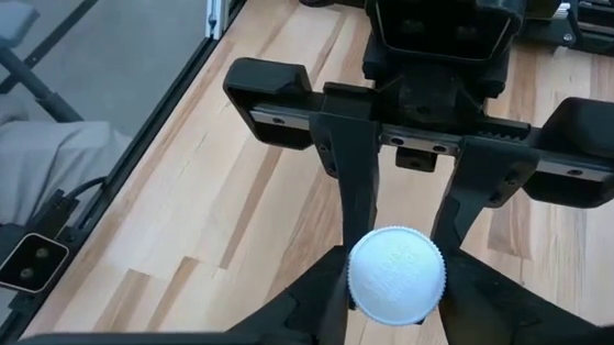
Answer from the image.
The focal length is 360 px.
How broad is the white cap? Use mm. Approx. 25 millimeters
